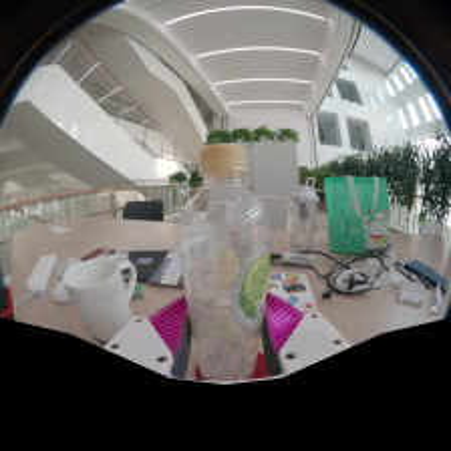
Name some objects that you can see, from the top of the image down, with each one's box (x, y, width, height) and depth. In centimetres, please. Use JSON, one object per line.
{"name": "green plant", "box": [252, 125, 22, 16], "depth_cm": 275.6}
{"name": "green plant", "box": [205, 129, 27, 16], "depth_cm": 289.8}
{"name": "green plant", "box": [232, 129, 20, 14], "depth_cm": 285.8}
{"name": "green plant", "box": [276, 129, 24, 14], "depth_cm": 269.2}
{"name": "clear water bottle", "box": [181, 145, 89, 236], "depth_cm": 9.1}
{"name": "green plant", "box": [300, 165, 34, 24], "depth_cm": 267.0}
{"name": "green plant", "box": [189, 169, 14, 18], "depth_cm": 334.1}
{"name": "green plant", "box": [169, 171, 18, 12], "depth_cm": 328.1}
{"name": "green paper bag", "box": [324, 175, 67, 79], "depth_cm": 42.8}
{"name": "clear water bottle", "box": [290, 185, 28, 67], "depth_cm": 46.2}
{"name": "black chair", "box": [123, 199, 40, 22], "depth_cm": 151.5}
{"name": "black cable", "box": [270, 244, 121, 54], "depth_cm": 38.0}
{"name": "black notebook", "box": [129, 250, 40, 32], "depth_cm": 43.6}
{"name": "white mug", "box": [62, 260, 75, 82], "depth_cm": 14.1}
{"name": "sticker sheet", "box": [268, 272, 50, 40], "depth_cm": 32.7}

